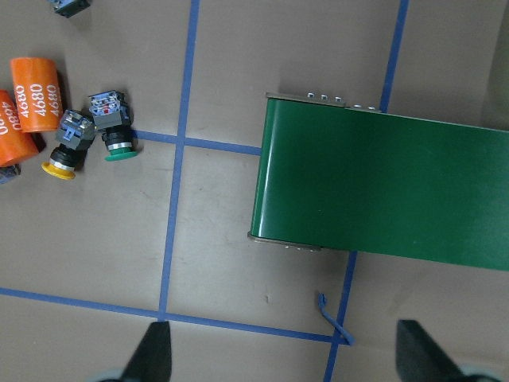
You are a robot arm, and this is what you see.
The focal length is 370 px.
Looking at this image, is the orange cylinder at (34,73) to the left of the gripper? Return a boolean.
true
Which side of the blue terminal block at (110,111) are the jaws on in the picture, left or right?
right
what vertical direction in the picture gets the gripper away from the orange cylinder, down or up?
down
